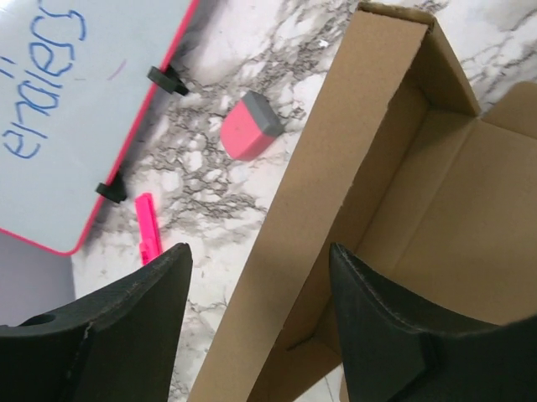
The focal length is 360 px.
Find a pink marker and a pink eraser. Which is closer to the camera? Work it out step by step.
Pink marker: at (151, 244), depth ≈ 39.8 cm
Pink eraser: at (252, 127), depth ≈ 30.4 cm
Comparison: 30.4 < 39.8
Answer: pink eraser
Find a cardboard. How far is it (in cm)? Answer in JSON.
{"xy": [474, 203], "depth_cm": 22.4}
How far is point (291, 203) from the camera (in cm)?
14.6
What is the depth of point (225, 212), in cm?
34.9
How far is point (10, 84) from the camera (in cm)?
36.9
